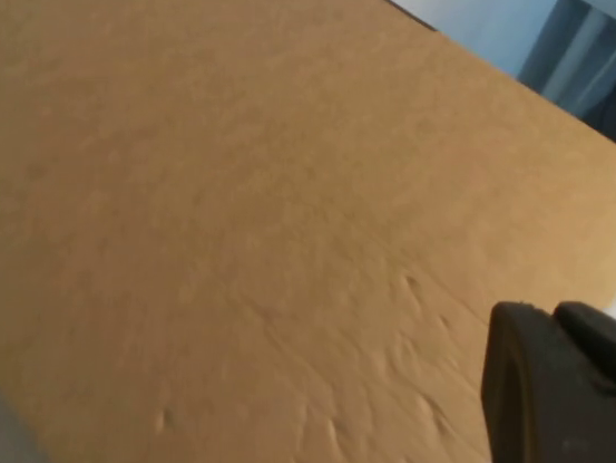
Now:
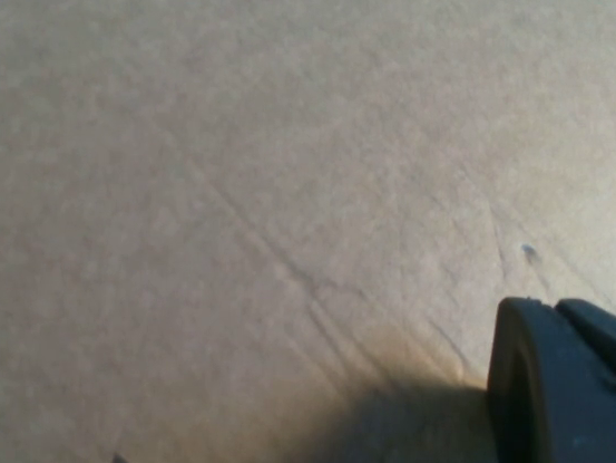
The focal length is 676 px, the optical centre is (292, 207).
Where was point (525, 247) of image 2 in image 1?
[408, 278]
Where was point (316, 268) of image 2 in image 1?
[270, 308]
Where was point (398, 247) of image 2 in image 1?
[322, 290]
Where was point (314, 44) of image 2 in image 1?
[273, 172]
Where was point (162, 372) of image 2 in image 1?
[186, 369]
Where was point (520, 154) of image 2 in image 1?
[412, 219]
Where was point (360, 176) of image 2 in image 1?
[299, 251]
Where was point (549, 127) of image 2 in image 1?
[437, 197]
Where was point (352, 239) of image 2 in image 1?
[293, 289]
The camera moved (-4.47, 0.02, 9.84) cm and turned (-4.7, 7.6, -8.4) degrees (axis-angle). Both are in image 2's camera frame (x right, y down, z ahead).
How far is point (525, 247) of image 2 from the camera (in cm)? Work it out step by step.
Match in image 1: (408, 278)
Lens distortion: small
Without the rotation = (408, 278) rotated by (4.7, -7.6, 8.4) degrees = (310, 231)
Disparity in x = 310 − 525 = -215 px
Pixels from centre = 310 − 292 = 18 px
Depth = (focal length × move right − pixels from centre × move ahead) / disparity = (676 × (-4.47) − 18 × 9.84) / (-215) = (-3021.72 − 177.12) / (-215) = -3198.84 / (-215) = 14.9 cm
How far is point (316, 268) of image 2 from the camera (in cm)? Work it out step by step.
Match in image 1: (270, 308)
Lens distortion: small
Without the rotation = (270, 308) rotated by (4.7, -7.6, 8.4) degrees = (170, 242)
Disparity in x = 170 − 316 = -146 px
Pixels from centre = 170 − 292 = -122 px
Depth = (focal length × move right − pixels from centre × move ahead) / disparity = (676 × (-4.47) − (-122) × 9.84) / (-146) = (-3021.72 − (-1200.48)) / (-146) = -1821.24 / (-146) = 12.5 cm
